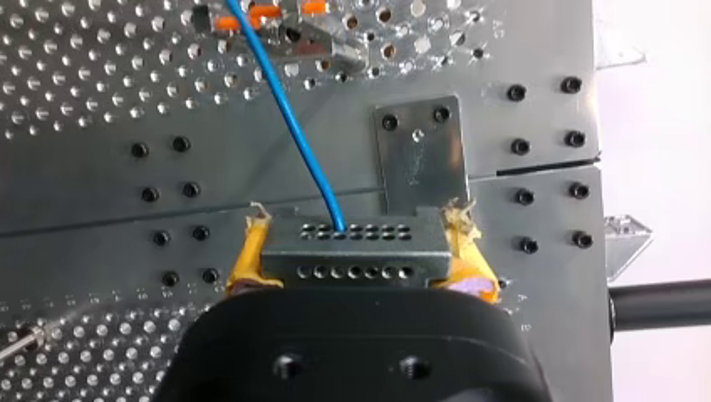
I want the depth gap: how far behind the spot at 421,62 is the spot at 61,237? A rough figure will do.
Roughly 6 centimeters

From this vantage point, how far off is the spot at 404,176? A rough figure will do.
Roughly 33 centimeters

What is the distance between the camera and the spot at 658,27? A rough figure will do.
Roughly 29 centimeters

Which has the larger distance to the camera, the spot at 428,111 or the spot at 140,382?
The spot at 140,382

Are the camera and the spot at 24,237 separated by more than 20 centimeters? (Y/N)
Y

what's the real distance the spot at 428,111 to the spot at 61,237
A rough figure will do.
Roughly 28 centimeters

